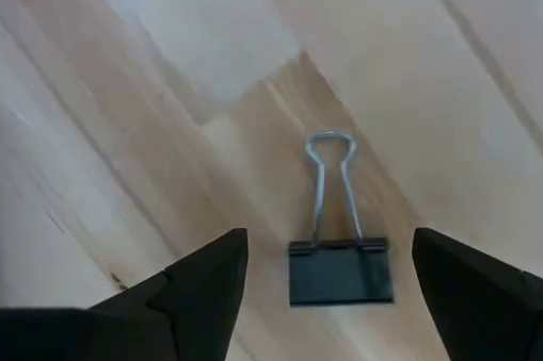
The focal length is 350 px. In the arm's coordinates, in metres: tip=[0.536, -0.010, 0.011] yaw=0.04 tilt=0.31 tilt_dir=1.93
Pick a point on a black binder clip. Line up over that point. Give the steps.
Black binder clip: at (340, 272)
Where the gripper would land: (333, 242)
Offset right in the picture: about 0.003 m
Offset up in the picture: about -0.010 m
Picture right, in the arm's axes = (cos(yaw), sin(yaw)) = (cos(0.04), sin(0.04)) = (0.999, 0.040)
Picture up, in the arm's axes = (-sin(yaw), cos(yaw)) = (-0.040, 0.999)
Move = offset right * picture right + offset up * picture up = 0.003 * (0.999, 0.040) + (-0.010) * (-0.040, 0.999) = (0.003, -0.010) m
Target = tip + move = (0.536, -0.010) + (0.003, -0.010) = (0.539, -0.020) m
Distance to move = sqrt(0.003^2 + (-0.010)^2) = 0.010 m
Lined up already (within 0.02 m)? 0.010 < 0.02, so yes
